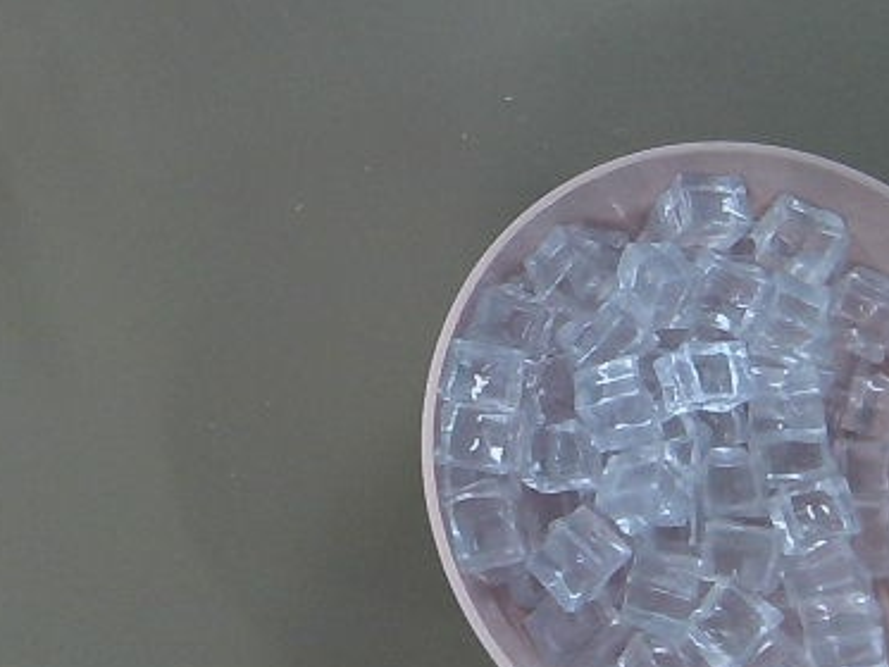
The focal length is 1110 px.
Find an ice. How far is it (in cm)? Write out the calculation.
Pixel: (799, 234)
Endpoints: (756, 221), (844, 257)
Apparent size = √((844 - 756)² + (257 - 221)²) = 95 px
True size ≈ 3.1 cm
Distance from the camera = focal length × true size / apparent size = 1110 × 3.1 / 95 = 36.2 cm
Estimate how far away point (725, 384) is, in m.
0.371
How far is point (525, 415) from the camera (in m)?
0.356
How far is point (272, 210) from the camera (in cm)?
45.4
